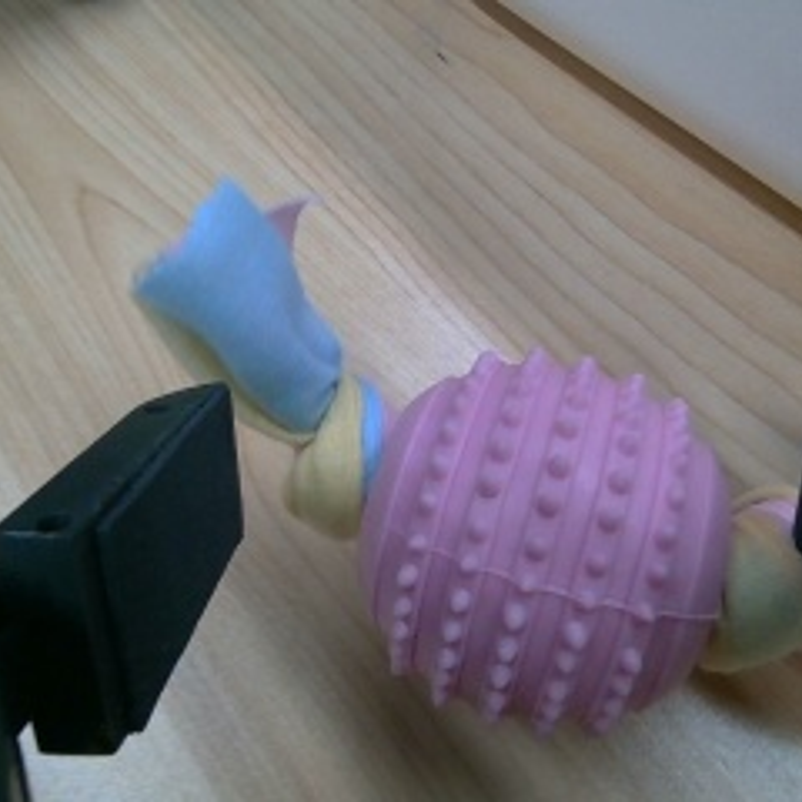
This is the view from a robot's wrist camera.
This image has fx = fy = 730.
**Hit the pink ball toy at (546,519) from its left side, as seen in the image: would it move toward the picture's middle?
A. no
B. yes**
A

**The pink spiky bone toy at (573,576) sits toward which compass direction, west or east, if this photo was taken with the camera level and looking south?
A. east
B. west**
B

